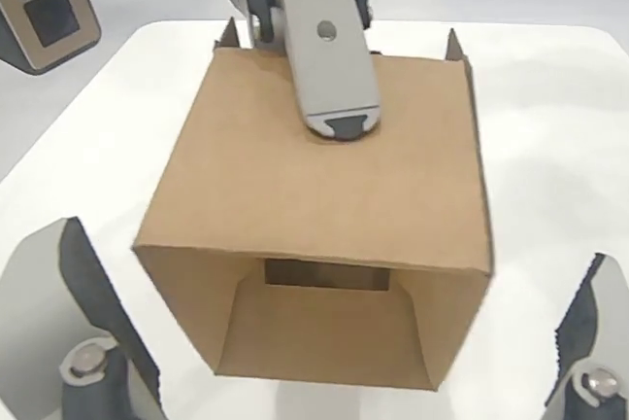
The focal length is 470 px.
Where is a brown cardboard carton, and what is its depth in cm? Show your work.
Pixel: (325, 198)
Endpoints: (139, 229), (489, 210)
Apparent size = √((489 - 139)² + (229 - 210)²) = 351 px
True size ≈ 7.9 cm
Depth = focal length × true size / apparent size = 470 × 7.9 / 351 = 10.6 cm
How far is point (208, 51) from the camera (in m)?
0.54
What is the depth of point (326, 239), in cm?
10.2
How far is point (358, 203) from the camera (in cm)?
10.8
